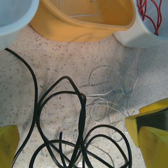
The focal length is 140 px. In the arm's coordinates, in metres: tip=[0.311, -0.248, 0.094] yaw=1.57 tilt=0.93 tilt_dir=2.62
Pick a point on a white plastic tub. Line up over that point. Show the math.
White plastic tub: at (139, 38)
Where the gripper would land: (40, 130)
Gap right in the image: about 0.152 m
Gap up in the image: about 0.153 m
Image right, in the arm's axes = (cos(yaw), sin(yaw)) = (cos(1.57), sin(1.57)) = (0.001, 1.000)
Image up, in the arm's axes = (-sin(yaw), cos(yaw)) = (-1.000, 0.001)
Move = gap right * image right + gap up * image up = 0.152 * (0.001, 1.000) + 0.153 * (-1.000, 0.001) = (-0.153, 0.152) m
Goal = tip + move = (0.311, -0.248) + (-0.153, 0.152) = (0.158, -0.096) m
Distance to move = sqrt((-0.153)^2 + 0.152^2) = 0.216 m
Lined up to begin with (within 0.02 m)? 0.216 >= 0.02, so no
